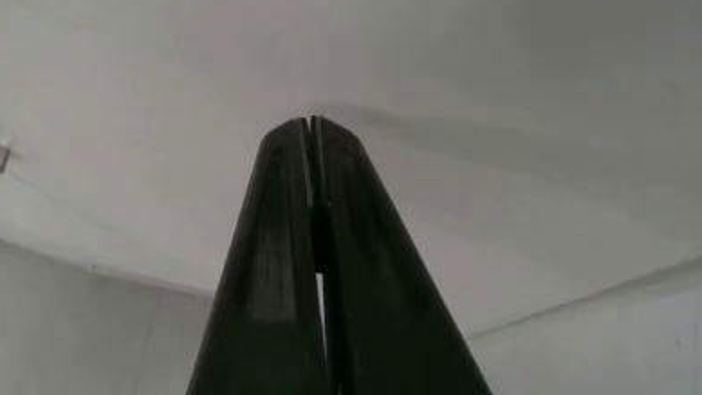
What's the camera's distance to the spot at (x=64, y=294) in centimeters?
The spot at (x=64, y=294) has a depth from the camera of 89.0 cm.

Distance from the spot at (x=64, y=294) to the spot at (x=136, y=388) in centimeters?
distance from the spot at (x=136, y=388) to the spot at (x=64, y=294) is roughly 19.3 cm

depth of the spot at (x=121, y=388)
Answer in centimeters.
Along the camera's viewing axis, the spot at (x=121, y=388) is 84.7 cm out.

distance from the spot at (x=96, y=381) to the spot at (x=80, y=343) in centimeters?
distance from the spot at (x=96, y=381) to the spot at (x=80, y=343) is roughly 6.3 cm

Give me the range from the camera to the spot at (x=136, y=388). Answer in centimeters.
The camera's distance to the spot at (x=136, y=388) comes out to 84.5 cm.

Tell me if the spot at (x=80, y=343) is beyond 200 cm from the camera. True or false?
false

